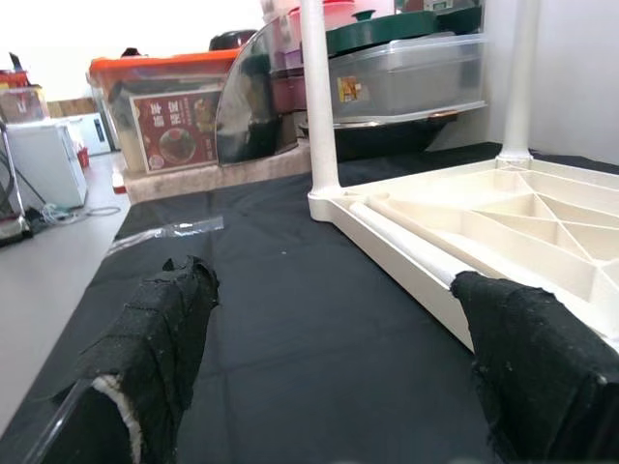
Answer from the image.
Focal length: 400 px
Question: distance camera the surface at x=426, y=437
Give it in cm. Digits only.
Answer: 23

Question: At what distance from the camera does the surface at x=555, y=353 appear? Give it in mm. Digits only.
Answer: 65

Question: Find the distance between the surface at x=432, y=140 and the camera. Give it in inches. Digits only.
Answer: 35

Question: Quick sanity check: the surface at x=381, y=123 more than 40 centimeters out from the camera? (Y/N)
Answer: Y

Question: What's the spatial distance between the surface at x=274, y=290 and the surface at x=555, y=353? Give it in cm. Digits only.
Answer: 35

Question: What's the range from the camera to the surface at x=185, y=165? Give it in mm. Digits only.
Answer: 1024

